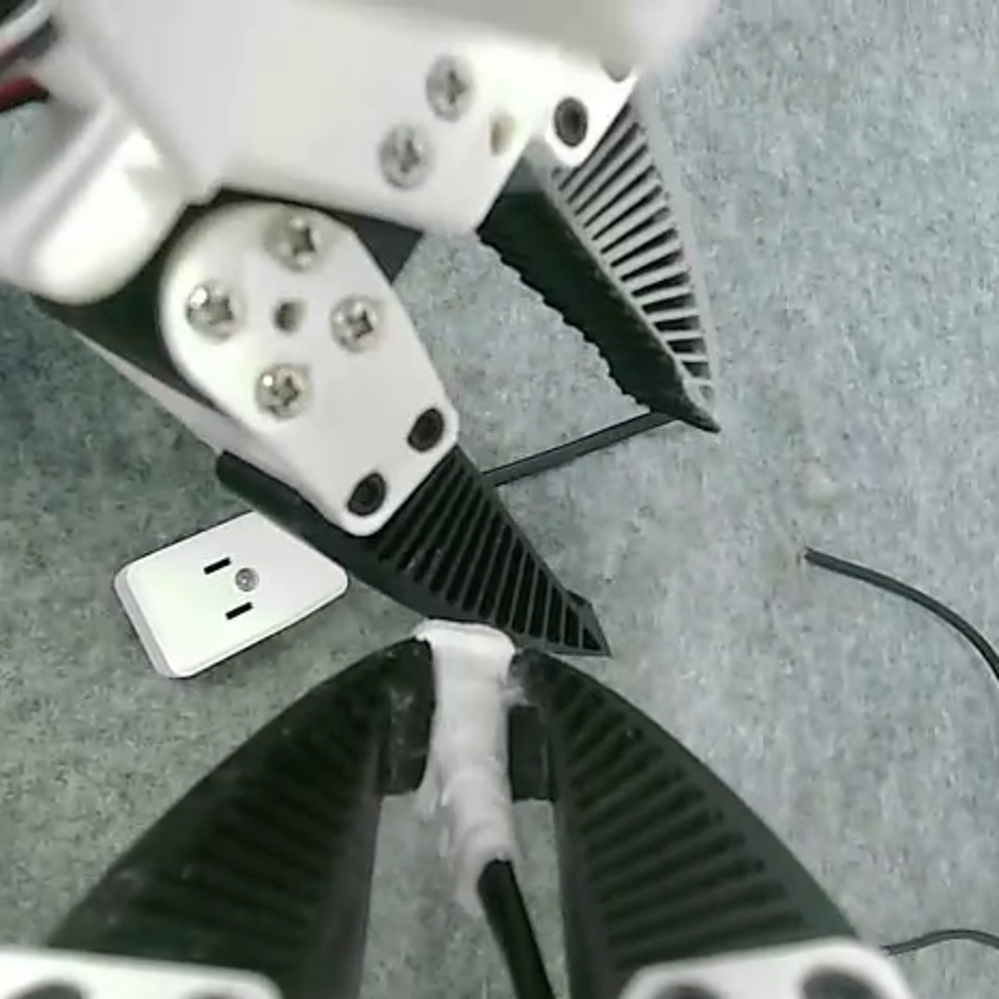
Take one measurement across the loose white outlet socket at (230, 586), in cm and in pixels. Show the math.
True size ~ 2.9 cm
Edges: (204, 533), (259, 642)
Apparent size = sqrt((259 - 204)**2 + (642 - 533)**2) = 122 px
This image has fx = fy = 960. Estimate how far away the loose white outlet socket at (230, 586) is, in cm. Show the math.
Distance from the camera = focal length * true size / apparent size = 960 * 2.9 / 122 = 22.8 cm
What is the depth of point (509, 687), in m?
0.129
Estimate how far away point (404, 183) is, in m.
0.094
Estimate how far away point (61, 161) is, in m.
0.082
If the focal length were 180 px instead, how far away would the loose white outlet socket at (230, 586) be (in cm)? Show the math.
Distance from the camera = focal length * true size / apparent size = 180 * 2.9 / 122 = 4.3 cm
